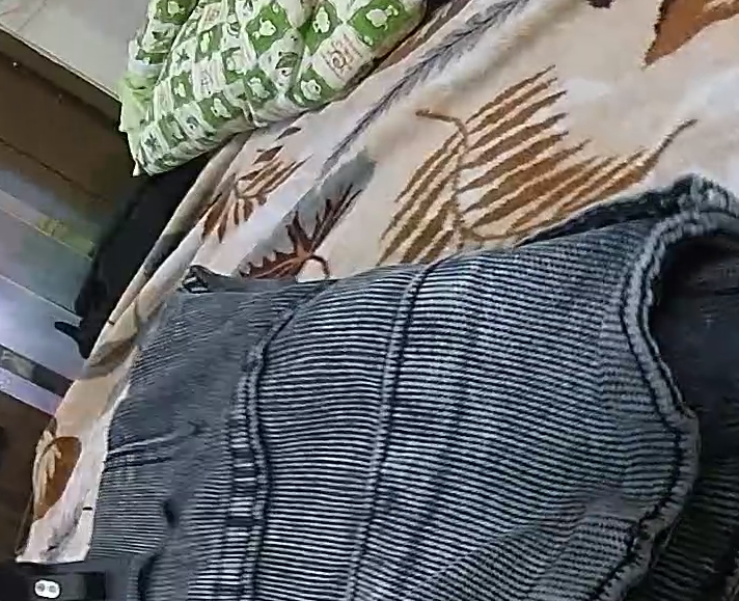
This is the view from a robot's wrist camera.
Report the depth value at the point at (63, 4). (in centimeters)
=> 104.4 centimeters
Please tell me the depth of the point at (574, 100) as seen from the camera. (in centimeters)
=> 25.6 centimeters
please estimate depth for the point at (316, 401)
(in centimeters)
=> 14.8 centimeters
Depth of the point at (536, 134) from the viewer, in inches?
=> 10.3 inches
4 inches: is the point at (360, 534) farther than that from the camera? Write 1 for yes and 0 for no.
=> 1
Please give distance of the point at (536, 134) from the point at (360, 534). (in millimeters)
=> 196 millimeters
